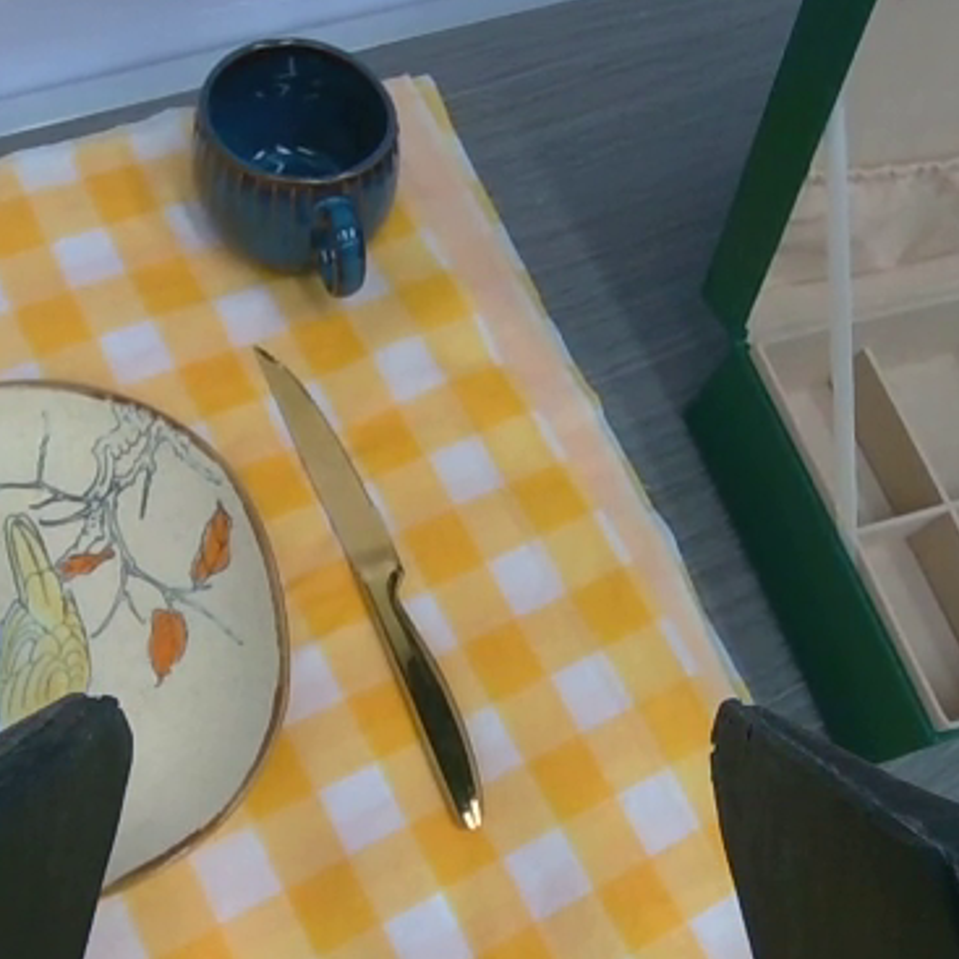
Tell me whether the jaws would still fall short of the gold knife at pixel (x=351, y=513) once pushed 16 cm along their axis. Write 1 for yes and 0 for no.

1

How long is a straight line from the fingertips to the dark blue cup at pixel (x=293, y=124)? Tell me briefly.

37.1 cm in a straight line.

left or right of the gripper, the gold knife at pixel (x=351, y=513)? Tell me briefly.

Should be left.

